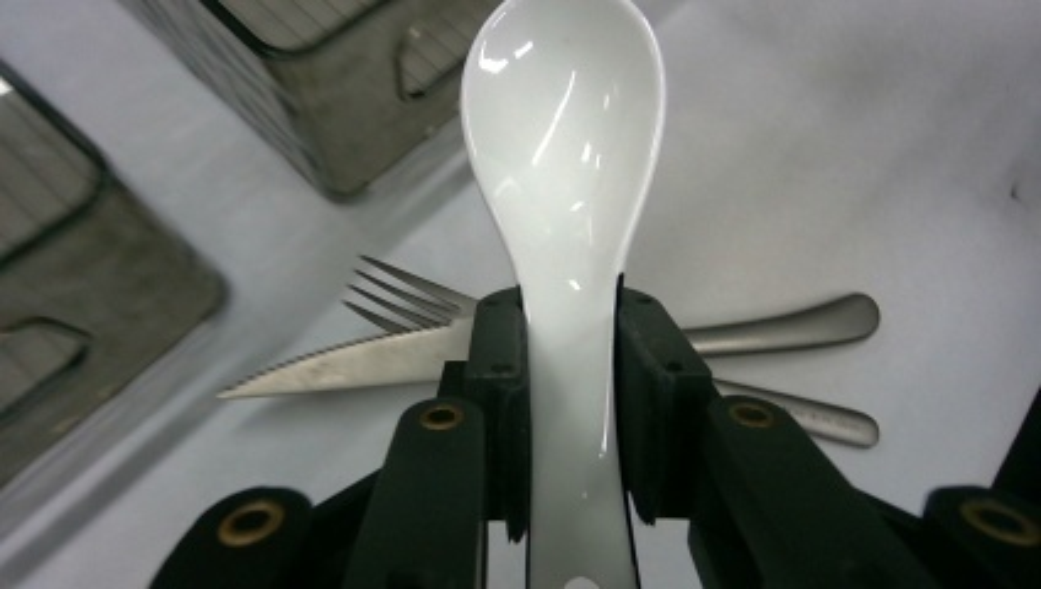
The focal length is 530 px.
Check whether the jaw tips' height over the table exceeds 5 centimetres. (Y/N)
Y

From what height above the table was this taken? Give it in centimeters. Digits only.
18.4

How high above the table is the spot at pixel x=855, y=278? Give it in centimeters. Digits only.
0.0

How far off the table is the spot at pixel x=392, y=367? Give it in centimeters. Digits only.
1.5

